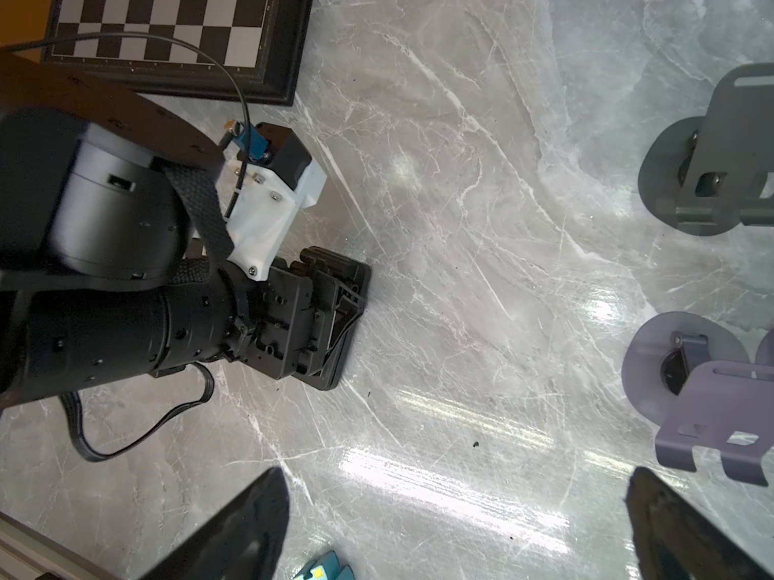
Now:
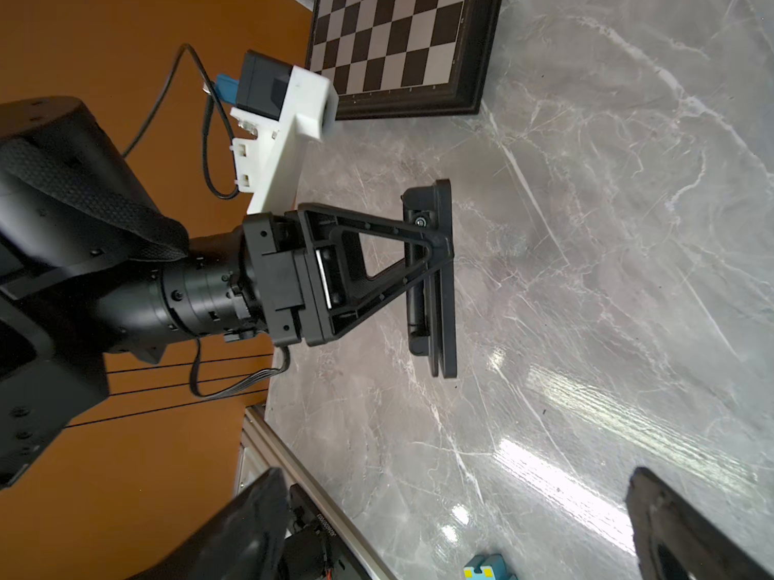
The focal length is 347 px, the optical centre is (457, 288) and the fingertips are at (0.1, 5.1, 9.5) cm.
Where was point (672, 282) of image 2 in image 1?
[465, 263]
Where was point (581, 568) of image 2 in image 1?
[408, 531]
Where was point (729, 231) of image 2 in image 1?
[499, 221]
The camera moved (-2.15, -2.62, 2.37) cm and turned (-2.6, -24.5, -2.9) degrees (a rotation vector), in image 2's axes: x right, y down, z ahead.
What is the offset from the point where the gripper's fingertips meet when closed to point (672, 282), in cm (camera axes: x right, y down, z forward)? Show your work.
Match in image 1: (465, 263)
Lens distortion: small
With the camera's turn undone = (465, 263) rotated by (2.6, 24.5, 2.9) degrees = (627, 248)
Disparity in x = 627 - 672 = -45 px
Pixels from centre = 627 - 457 = 170 px
Depth = (focal length × move right - pixels from centre × move ahead) / disparity = (347 × (-2.15) - 170 × 2.37) / (-45) = (-746.05 - 402.9) / (-45) = -1148.95 / (-45) = 25.5 cm
Right of the camera = (x - centre x) × depth / focal length = (672 - 457) × 25.5 / 347 = 15.8 cm
Down from the camera = (y - centre y) × depth / focal length = (282 - 288) × 25.5 / 347 = -0.4 cm
From the fingertips = (right, down, depth) - fingertips = (15.8, -0.4, 25.5) - (0.1, 5.1, 9.5) = (15.7, -5.5, 16.0) cm
Would closing now pinch that exact spot? no
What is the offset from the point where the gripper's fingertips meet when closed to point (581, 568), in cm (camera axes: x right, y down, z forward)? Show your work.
Match in image 1: (408, 531)
Lens distortion: small
With the camera's turn undone = (408, 531) rotated by (2.6, 24.5, 2.9) degrees = (547, 515)
Disparity in y = 515 - 568 = -53 px
Pixels from centre = 515 - 288 = 227 px
Depth = (focal length × move down - pixels from centre × move ahead) / disparity = (347 × (-2.62) - 227 × 2.37) / (-53) = (-909.14 - 537.99) / (-53) = -1447.13 / (-53) = 27.3 cm
Right of the camera ≈ 9.8 cm
Down from the camera ≈ 20.6 cm
From the fingertips = (right, down, depth) - fingertips = (9.8, 20.6, 27.3) - (0.1, 5.1, 9.5) = (9.7, 15.5, 17.8) cm
Would closing now pinch that exact spot? no
